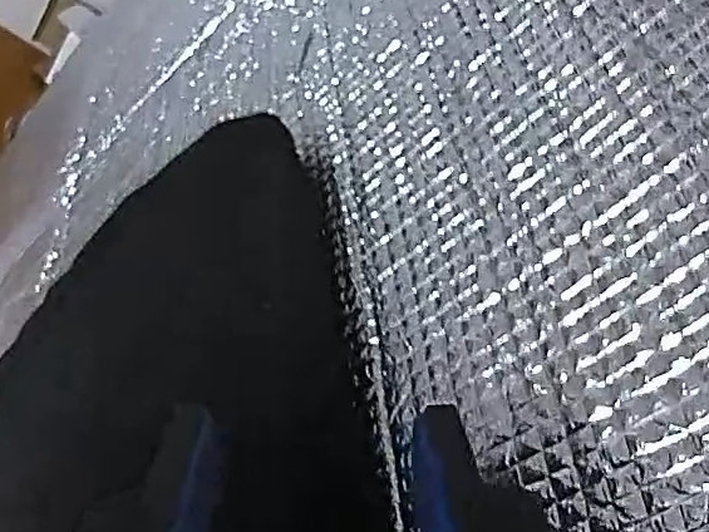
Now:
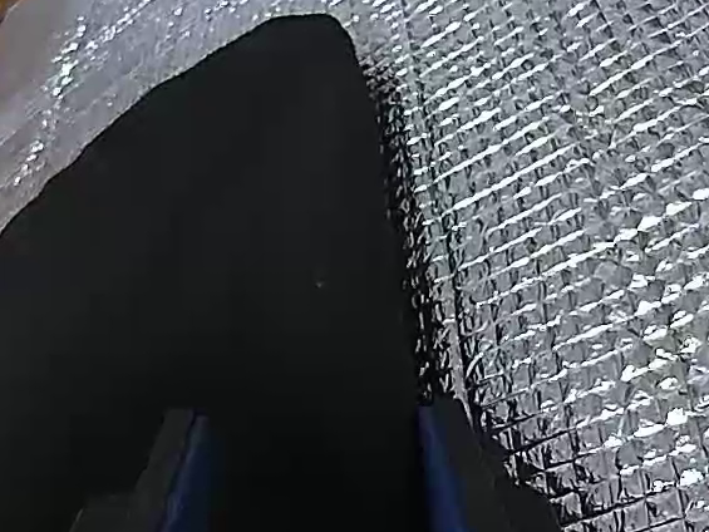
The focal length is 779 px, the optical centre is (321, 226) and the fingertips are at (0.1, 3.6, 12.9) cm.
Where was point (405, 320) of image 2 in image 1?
[344, 380]
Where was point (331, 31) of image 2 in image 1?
[275, 129]
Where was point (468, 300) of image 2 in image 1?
[390, 358]
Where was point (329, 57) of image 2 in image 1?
[276, 149]
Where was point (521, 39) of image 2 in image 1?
[429, 117]
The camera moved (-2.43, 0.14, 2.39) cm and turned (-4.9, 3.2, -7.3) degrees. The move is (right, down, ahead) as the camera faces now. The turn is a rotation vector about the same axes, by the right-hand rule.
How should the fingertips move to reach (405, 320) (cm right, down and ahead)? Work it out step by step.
In image 1: (344, 380)
Lens distortion: small
With the camera's turn undone = (344, 380) rotated by (4.9, -3.2, 7.3) degrees = (285, 311)
Shift in x = 285 - 405 = -120 px
Pixels from centre = 285 - 321 = -36 px
Depth = (focal length · move right - pixels from centre · move ahead) / shift = (779 · (-2.43) - (-36) · 2.39) / (-120) = (-1892.97 - (-86.04)) / (-120) = -1806.93 / (-120) = 15.1 cm
Right of the camera = (x - centre x) · depth / focal length = (405 - 321) · 15.1 / 779 = 1.6 cm
Down from the camera = (y - centre y) · depth / focal length = (320 - 226) · 15.1 / 779 = 1.8 cm
Offset = (right, down, depth) - fingertips = (1.6, 1.8, 15.1) - (0.1, 3.6, 12.9) = (1.5, -1.8, 2.2) cm
Between the fingers? no
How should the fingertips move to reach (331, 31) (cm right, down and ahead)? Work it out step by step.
In image 1: (275, 129)
Lens distortion: small
With the camera's turn undone = (275, 129) rotated by (4.9, -3.2, 7.3) degrees = (248, 52)
Shift in x = 248 - 331 = -83 px
Pixels from centre = 248 - 321 = -73 px
Depth = (focal length · move right - pixels from centre · move ahead) / shift = (779 · (-2.43) - (-73) · 2.39) / (-83) = (-1892.97 - (-174.47)) / (-83) = -1718.5 / (-83) = 20.7 cm
Right of the camera = (x - centre x) · depth / focal length = (331 - 321) · 20.7 / 779 = 0.3 cm
Down from the camera = (y - centre y) · depth / focal length = (31 - 226) · 20.7 / 779 = -5.2 cm
Offset = (right, down, depth) - fingertips = (0.3, -5.2, 20.7) - (0.1, 3.6, 12.9) = (0.2, -8.8, 7.8) cm
Between the fingers? no
